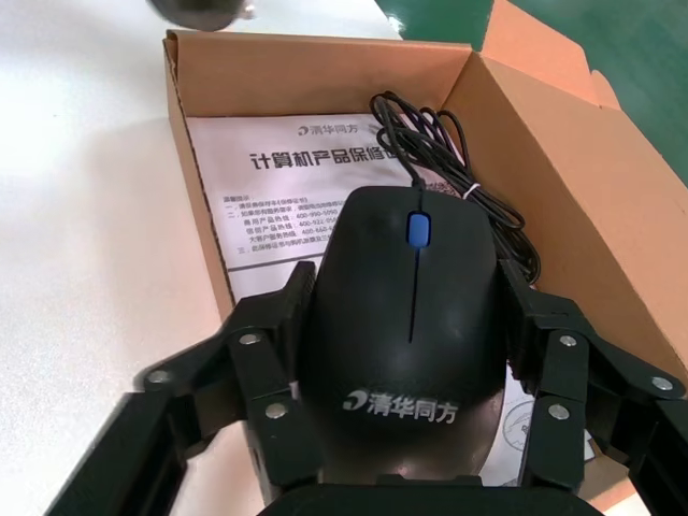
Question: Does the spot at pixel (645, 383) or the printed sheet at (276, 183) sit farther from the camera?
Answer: the printed sheet at (276, 183)

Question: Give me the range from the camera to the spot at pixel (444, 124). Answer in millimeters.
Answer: 303 mm

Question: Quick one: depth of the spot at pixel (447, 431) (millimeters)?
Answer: 116 mm

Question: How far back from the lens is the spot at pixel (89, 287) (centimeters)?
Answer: 20.6 cm

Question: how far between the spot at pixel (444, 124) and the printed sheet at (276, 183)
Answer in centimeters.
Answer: 12.1 cm

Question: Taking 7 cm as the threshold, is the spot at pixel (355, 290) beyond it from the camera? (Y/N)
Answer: Y

